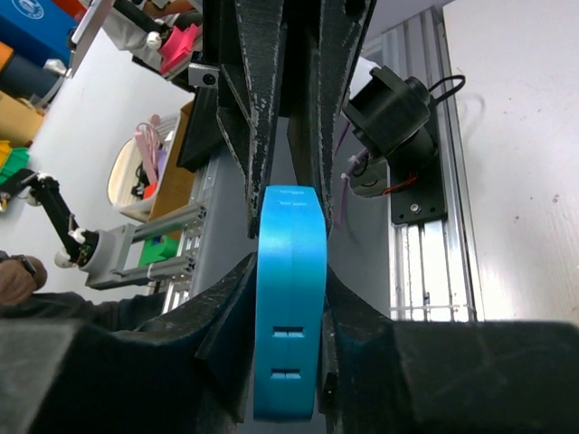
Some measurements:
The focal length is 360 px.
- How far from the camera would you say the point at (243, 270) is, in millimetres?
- It's about 119 millimetres away.
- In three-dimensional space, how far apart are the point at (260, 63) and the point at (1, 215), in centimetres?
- That's roughly 247.3 centimetres.
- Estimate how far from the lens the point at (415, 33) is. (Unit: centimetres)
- Roughly 59.6 centimetres.
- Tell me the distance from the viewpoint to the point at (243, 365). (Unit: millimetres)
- The point at (243, 365) sits about 109 millimetres away.
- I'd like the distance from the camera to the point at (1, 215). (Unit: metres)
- Roughly 1.968 metres.
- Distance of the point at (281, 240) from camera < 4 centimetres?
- no
